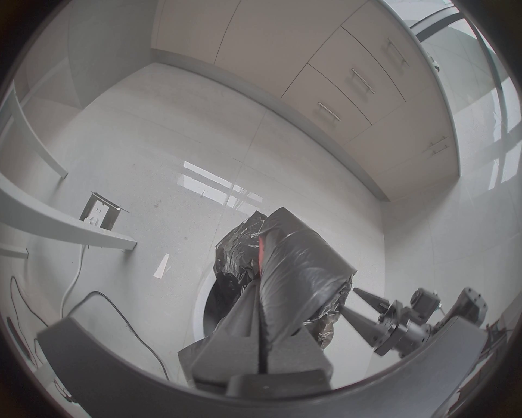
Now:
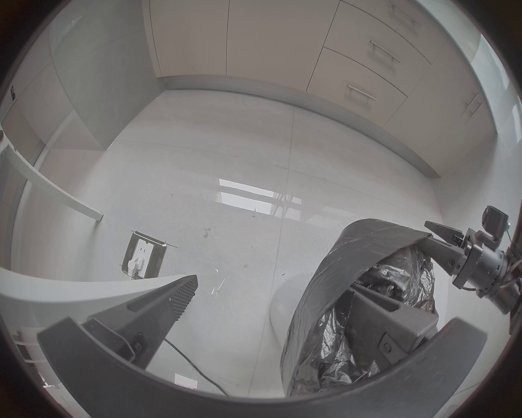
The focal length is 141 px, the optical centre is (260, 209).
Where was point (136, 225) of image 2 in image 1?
[96, 187]
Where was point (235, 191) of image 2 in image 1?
[190, 172]
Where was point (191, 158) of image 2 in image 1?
[159, 135]
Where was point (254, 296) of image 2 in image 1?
[190, 266]
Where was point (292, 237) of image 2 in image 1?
[231, 221]
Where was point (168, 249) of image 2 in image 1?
[121, 213]
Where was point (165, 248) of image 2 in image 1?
[118, 212]
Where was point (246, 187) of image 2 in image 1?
[200, 171]
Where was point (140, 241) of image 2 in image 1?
[98, 202]
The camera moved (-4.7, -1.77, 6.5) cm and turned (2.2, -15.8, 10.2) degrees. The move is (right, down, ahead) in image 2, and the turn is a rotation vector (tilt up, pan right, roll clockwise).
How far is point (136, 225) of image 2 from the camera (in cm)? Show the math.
In image 1: (96, 187)
Lens distortion: too large to triangulate
Estimated depth ≈ 31.3 cm
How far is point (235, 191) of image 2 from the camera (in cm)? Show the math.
In image 1: (190, 172)
Lens distortion: too large to triangulate
Estimated depth ≈ 39.8 cm
